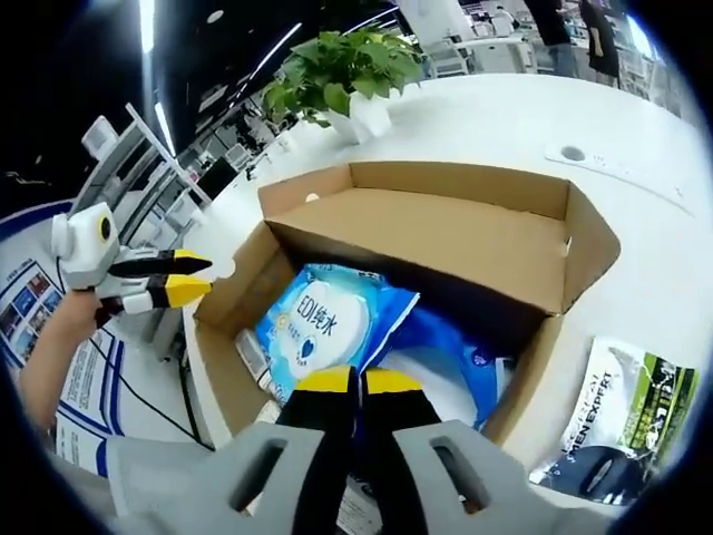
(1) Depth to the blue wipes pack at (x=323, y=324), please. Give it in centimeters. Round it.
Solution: 16 centimeters
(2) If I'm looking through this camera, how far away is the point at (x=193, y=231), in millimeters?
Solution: 1097 millimeters
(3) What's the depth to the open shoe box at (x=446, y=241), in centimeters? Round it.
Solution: 14 centimeters
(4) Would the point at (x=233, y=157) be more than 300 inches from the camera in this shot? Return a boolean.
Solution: false
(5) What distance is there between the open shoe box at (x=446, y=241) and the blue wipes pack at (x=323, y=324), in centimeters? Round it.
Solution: 10 centimeters
